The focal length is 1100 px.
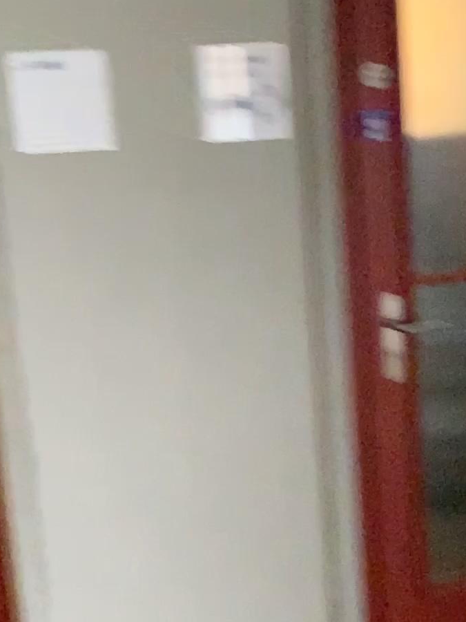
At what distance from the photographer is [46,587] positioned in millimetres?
2599

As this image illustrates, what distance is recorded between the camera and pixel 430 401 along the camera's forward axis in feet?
10.0

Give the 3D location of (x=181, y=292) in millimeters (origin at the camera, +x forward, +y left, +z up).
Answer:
(2649, 123, 43)

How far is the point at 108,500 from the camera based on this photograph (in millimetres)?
2637

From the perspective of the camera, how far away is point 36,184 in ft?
8.21

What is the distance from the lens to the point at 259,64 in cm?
265

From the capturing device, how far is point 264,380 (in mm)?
2743

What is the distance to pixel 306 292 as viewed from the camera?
275 centimetres

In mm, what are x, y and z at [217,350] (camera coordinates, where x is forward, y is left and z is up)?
(2695, 37, -96)

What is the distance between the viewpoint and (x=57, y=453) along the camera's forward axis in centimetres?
258

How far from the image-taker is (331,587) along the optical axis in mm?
2872

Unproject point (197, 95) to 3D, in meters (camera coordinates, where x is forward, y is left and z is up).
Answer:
(2.61, 0.08, 0.50)
